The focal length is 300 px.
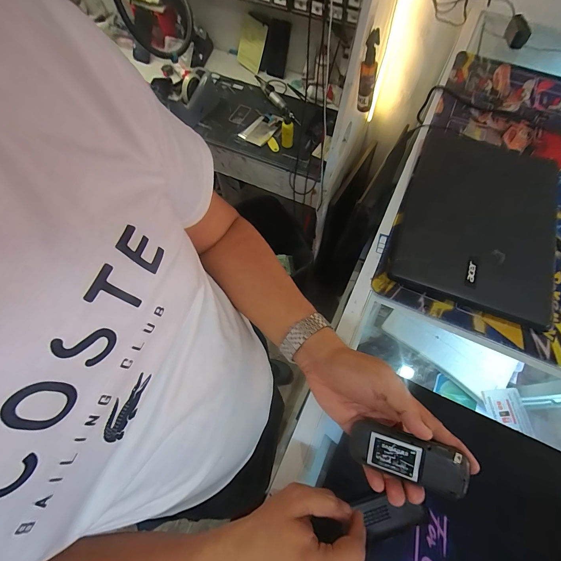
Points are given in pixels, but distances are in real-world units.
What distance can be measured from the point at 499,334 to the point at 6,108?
0.57 metres

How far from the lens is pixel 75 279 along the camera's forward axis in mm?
178

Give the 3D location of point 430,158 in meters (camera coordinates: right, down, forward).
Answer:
(0.293, -0.236, 0.580)

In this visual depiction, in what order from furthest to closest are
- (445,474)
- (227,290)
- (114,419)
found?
(227,290), (445,474), (114,419)

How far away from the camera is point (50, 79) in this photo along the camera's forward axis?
0.17 meters

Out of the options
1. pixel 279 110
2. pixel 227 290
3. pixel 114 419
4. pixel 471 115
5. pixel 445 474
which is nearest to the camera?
pixel 114 419

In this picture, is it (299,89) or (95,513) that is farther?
(299,89)

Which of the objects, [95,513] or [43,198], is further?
[95,513]

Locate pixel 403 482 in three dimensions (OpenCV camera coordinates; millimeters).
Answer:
(120, 196, 281)

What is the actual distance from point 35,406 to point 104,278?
0.08 meters

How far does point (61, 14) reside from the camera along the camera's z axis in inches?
7.03

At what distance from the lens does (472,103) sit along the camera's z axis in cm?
65.2

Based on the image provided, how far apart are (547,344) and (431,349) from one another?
0.19 metres

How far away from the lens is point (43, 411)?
0.590ft

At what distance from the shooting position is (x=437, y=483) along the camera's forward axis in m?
0.27

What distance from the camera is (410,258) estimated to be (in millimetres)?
473

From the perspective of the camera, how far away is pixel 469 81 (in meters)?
0.67

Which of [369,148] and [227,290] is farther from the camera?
[369,148]

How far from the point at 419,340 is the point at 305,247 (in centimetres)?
69.6

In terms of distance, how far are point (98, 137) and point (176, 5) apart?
1312 millimetres

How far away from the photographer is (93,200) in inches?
7.21

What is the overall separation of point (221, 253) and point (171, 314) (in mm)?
156

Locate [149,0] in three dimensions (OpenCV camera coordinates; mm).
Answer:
(-489, -1049, 1170)
